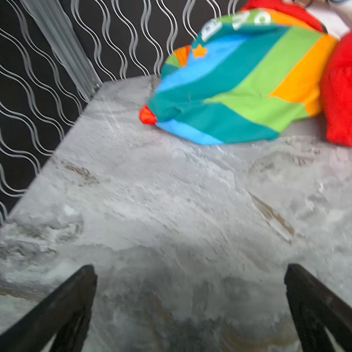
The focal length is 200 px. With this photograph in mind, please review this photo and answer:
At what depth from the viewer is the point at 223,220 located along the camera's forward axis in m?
0.174

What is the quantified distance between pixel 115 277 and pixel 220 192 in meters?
0.115

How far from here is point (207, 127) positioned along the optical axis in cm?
22.0

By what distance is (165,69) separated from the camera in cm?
32.6

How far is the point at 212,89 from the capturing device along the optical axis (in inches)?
8.70

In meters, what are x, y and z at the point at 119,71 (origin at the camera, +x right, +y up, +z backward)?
(-0.126, 0.221, -0.444)

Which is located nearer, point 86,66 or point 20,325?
point 20,325

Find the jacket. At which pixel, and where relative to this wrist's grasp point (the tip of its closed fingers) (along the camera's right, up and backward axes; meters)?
(235, 88), offset (0.063, 0.143, -0.124)

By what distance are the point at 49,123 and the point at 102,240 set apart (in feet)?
0.951

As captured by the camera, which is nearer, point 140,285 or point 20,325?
point 20,325

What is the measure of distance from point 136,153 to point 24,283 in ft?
0.519

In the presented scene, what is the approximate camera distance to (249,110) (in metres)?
0.211

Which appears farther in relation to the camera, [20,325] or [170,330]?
[170,330]

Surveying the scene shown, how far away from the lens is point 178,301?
0.485 feet

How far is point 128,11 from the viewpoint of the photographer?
35.8 cm

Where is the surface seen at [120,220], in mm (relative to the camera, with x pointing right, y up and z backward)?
(-54, -40, -204)

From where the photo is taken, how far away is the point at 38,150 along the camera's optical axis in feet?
1.187

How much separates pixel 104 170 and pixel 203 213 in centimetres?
14.0
